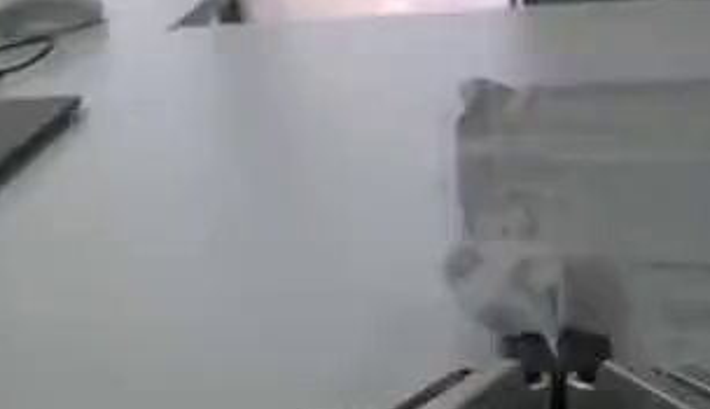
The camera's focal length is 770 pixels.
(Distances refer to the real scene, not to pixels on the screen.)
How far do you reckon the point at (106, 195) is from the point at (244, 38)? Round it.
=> approx. 28 centimeters
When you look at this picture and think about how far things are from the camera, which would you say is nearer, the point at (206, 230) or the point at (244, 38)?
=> the point at (206, 230)
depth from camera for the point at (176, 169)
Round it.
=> approx. 48 centimeters
